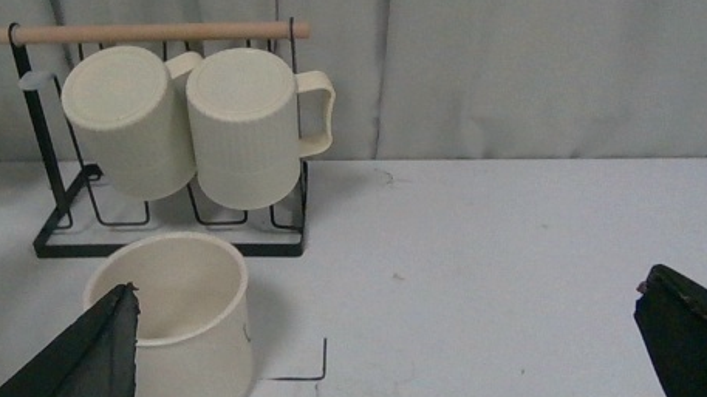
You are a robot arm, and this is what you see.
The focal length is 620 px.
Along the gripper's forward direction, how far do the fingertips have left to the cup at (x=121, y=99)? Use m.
0.304 meters

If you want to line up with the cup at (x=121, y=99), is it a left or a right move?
Left

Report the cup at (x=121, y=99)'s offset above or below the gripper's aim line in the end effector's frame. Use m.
Down: 0.111 meters

